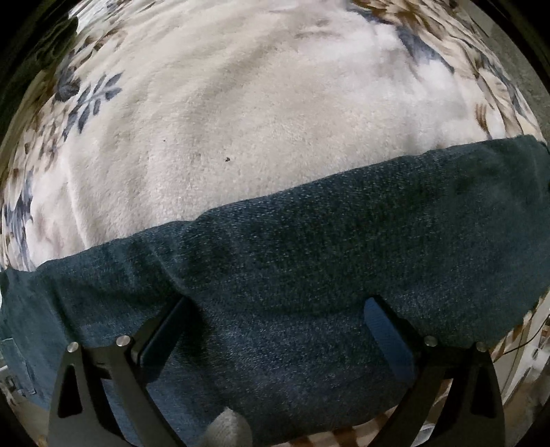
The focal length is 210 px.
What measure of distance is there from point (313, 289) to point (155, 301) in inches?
3.43

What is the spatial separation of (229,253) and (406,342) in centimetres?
8.7

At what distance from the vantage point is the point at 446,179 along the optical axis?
3.65 inches

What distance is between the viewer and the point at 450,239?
0.09 metres

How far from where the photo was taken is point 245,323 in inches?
3.97

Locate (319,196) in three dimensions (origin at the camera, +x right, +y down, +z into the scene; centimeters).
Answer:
(2.0, -1.7, 9.6)

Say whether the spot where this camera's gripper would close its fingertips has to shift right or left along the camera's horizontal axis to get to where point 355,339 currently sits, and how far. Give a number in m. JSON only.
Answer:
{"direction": "right", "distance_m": 0.044}

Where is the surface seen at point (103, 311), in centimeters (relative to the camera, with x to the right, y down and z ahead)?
(-11.9, 5.4, 10.2)

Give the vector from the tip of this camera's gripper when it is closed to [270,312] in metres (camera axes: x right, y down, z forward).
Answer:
(-0.002, 0.004, -0.031)

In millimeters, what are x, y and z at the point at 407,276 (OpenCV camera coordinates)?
(72, 23, 96)

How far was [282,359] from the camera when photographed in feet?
0.33

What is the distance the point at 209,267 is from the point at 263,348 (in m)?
0.05

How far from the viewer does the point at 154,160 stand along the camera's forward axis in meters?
0.11

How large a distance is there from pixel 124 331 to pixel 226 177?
0.12 m

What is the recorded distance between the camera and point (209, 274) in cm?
9.8

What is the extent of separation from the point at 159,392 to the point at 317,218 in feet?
0.50

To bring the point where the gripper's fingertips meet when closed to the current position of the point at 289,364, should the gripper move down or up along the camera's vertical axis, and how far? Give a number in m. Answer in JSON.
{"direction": "down", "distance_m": 0.037}

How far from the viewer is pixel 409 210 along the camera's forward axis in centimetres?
9.4

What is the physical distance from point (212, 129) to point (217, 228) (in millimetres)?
61

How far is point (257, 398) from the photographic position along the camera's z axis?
0.323ft

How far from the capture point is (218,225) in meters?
0.10

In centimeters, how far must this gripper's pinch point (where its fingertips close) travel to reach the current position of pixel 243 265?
4.1
